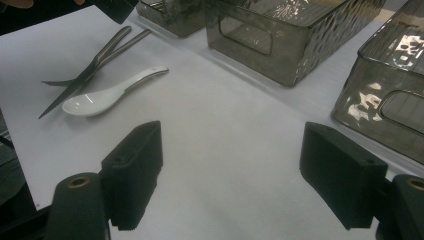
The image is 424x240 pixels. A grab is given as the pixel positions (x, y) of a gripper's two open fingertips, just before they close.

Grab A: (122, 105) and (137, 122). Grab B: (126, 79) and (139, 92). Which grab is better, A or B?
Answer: B

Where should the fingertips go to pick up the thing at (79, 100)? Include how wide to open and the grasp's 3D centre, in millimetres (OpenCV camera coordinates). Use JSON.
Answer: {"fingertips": [[94, 90], [136, 99]], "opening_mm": 64, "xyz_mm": [-122, -33, 272]}

